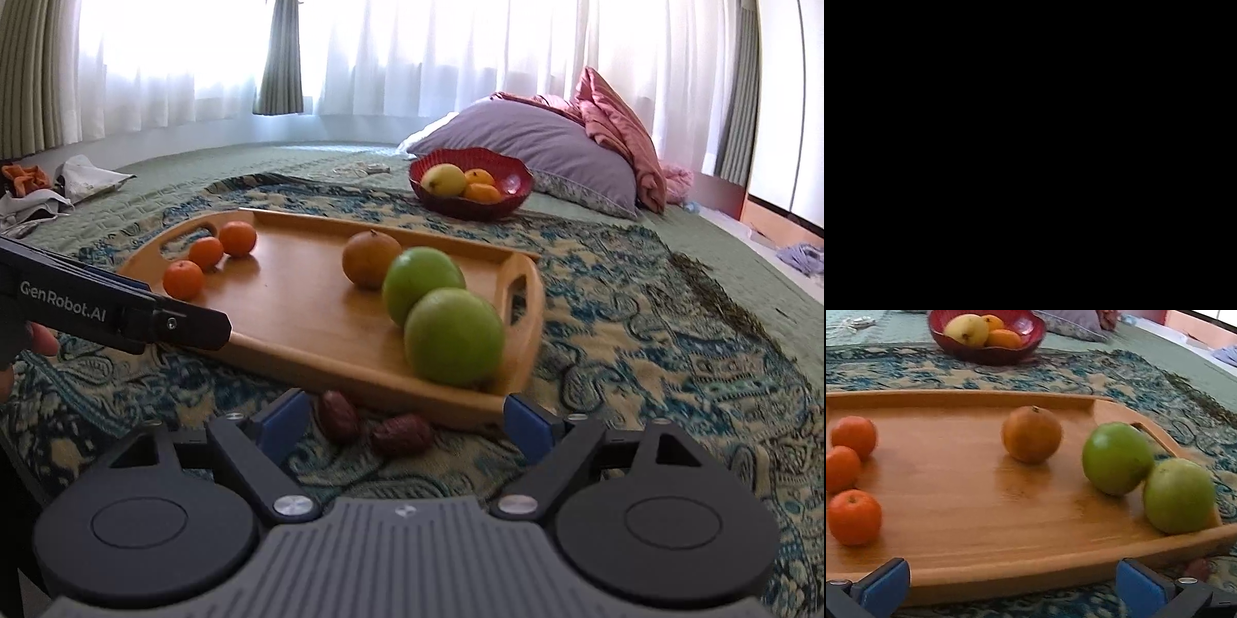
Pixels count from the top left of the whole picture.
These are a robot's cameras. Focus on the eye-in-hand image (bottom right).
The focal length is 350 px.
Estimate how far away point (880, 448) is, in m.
0.292
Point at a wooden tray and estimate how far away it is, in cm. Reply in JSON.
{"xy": [947, 555], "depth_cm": 20.9}
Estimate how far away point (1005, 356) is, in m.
0.558
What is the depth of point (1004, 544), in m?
0.223
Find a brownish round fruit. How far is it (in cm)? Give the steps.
Location: (1032, 434)
Endpoints: (1001, 427), (1060, 443)
Size in the image = √((1060 - 1001)² + (443 - 427)²) = 61 px
Real size ≈ 5.1 cm
Distance = focal length · real size / size in the image = 350 · 5.1 / 61 = 29.3 cm
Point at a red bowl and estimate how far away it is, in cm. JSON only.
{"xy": [987, 326], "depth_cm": 56.2}
